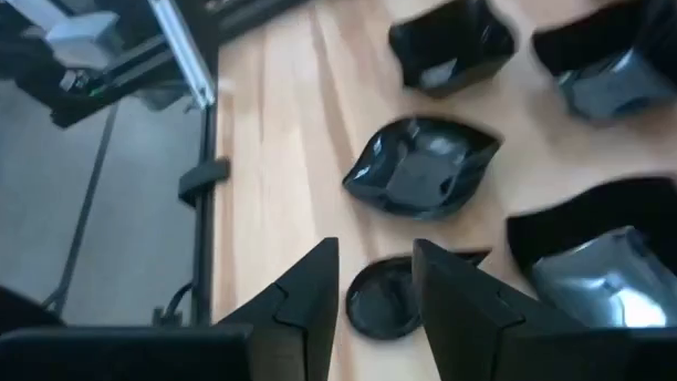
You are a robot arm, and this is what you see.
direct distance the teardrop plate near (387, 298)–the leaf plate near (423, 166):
0.10 metres
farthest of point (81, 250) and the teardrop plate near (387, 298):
point (81, 250)
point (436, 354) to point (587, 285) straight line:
0.16 metres
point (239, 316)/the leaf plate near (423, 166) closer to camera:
point (239, 316)
